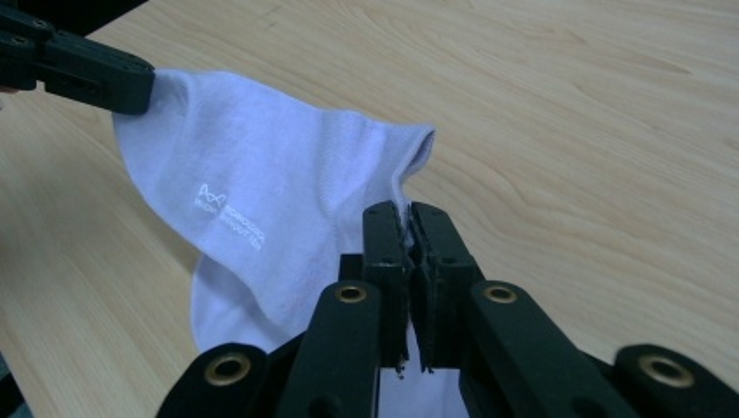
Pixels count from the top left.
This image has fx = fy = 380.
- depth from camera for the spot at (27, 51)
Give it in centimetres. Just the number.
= 15.3
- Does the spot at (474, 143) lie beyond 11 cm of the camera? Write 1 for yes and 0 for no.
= 1
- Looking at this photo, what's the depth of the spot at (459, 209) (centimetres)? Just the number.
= 22.1
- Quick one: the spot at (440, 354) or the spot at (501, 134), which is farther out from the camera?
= spot at (501, 134)
